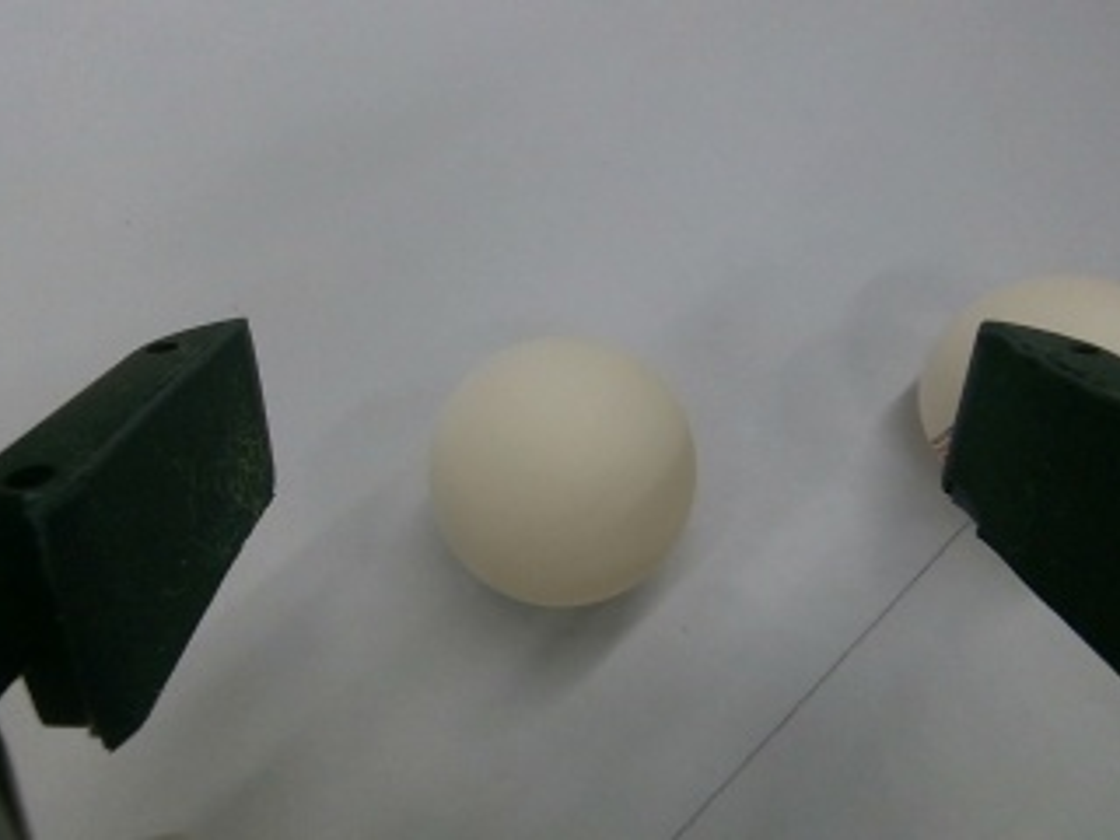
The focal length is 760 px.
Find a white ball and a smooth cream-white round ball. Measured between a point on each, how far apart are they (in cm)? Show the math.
White ball: pixel (1093, 309), depth: about 11.3 cm
Smooth cream-white round ball: pixel (561, 449), depth: about 9.8 cm
Gap in the image plane: about 8.2 cm
Depth gap = 11.3 - 9.8 = 1.5 cm
Total distance = sqrt(gap in the image plane^2 + depth gap^2) = sqrt(8.2^2 + 1.5^2) = 8.3 cm
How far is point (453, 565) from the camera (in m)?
0.13
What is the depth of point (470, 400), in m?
0.10
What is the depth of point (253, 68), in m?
0.16
